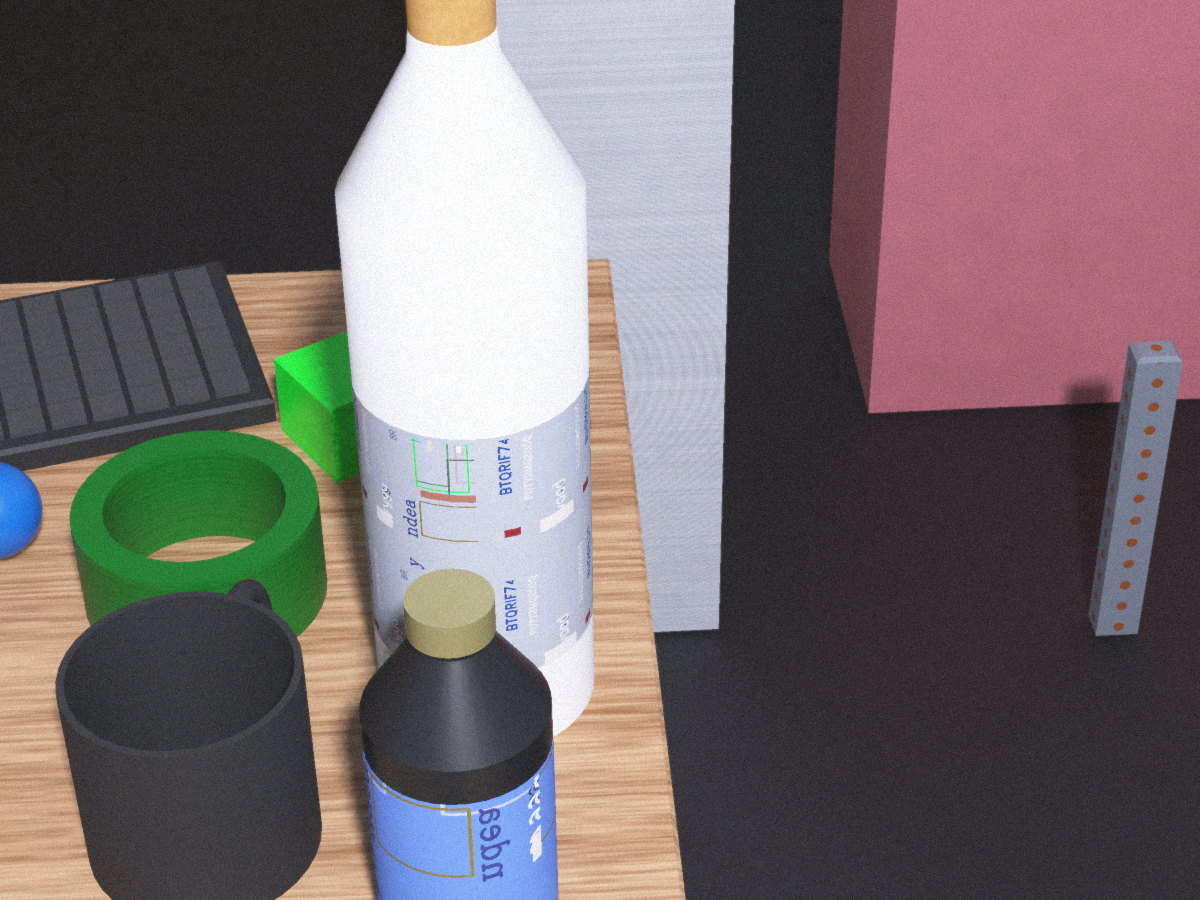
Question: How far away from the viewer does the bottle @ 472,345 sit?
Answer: Around 0.82 m

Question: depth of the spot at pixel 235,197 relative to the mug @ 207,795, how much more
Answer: Around 2.18 m

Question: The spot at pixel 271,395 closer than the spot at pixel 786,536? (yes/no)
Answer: Yes

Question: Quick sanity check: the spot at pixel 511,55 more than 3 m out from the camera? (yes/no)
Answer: No

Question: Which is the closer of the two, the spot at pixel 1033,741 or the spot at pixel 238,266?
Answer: The spot at pixel 1033,741

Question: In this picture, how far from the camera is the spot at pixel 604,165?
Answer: Around 2.01 m

